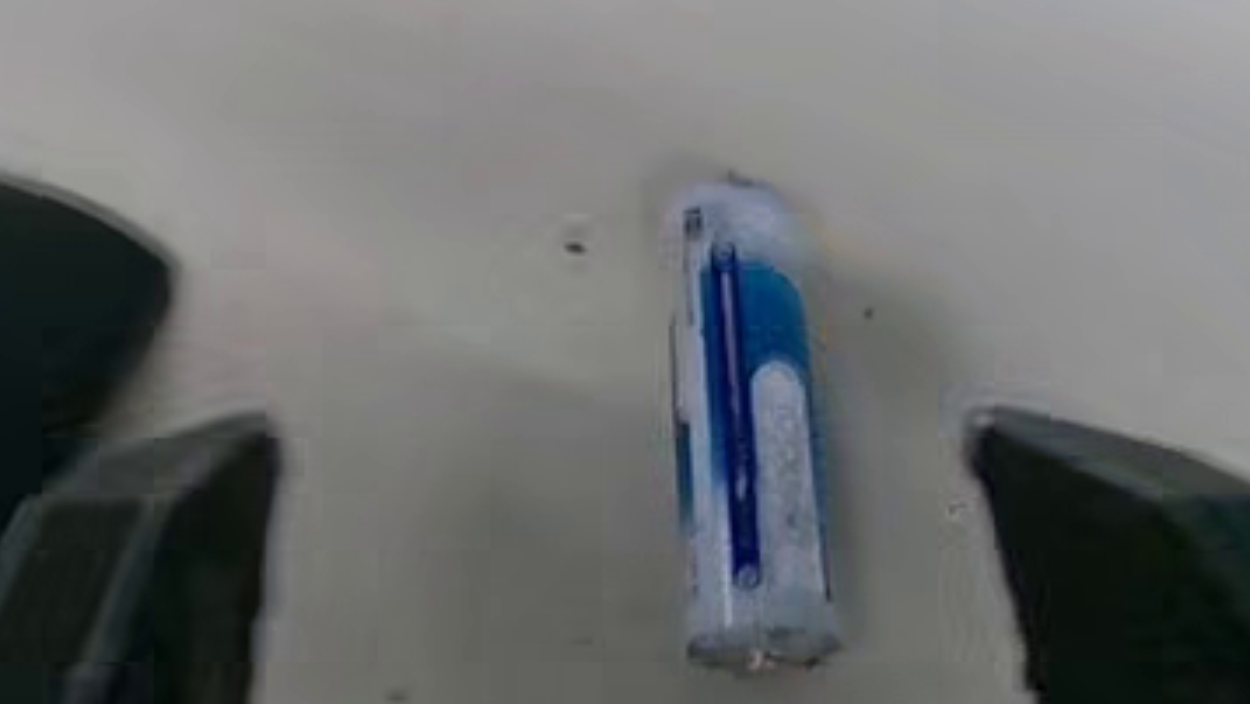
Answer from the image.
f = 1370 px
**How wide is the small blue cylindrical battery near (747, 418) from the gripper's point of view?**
13 mm

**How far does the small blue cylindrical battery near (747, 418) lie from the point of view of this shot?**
124 mm

